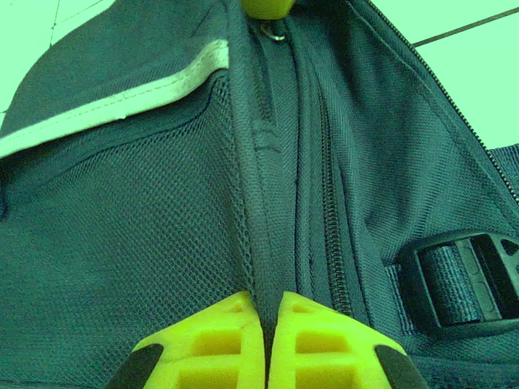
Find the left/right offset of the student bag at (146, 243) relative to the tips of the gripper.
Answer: 0.043 m to the left
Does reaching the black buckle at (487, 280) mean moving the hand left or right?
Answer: right
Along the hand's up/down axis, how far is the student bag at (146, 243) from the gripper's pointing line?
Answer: 0.003 m up
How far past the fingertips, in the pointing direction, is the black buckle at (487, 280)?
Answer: 0.022 m
